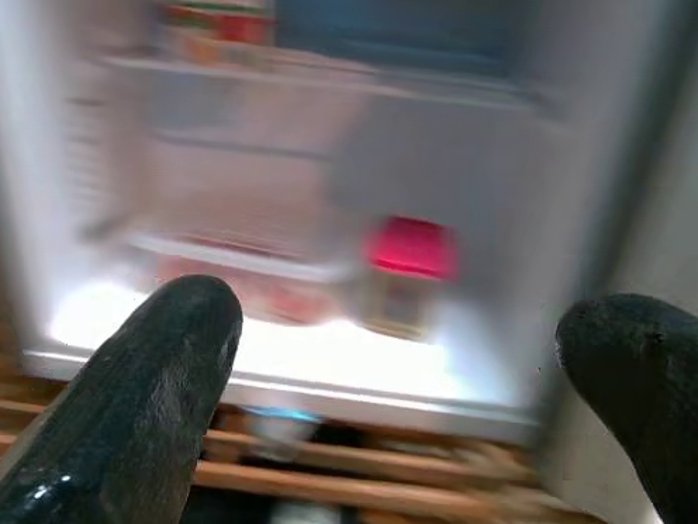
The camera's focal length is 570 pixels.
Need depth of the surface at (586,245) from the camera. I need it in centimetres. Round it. 34 cm
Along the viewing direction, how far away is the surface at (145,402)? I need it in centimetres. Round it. 7 cm
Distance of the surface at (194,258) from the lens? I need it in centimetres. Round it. 44 cm
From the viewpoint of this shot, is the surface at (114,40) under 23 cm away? no
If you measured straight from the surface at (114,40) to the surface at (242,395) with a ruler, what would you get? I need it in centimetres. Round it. 29 cm
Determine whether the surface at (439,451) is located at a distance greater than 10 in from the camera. yes
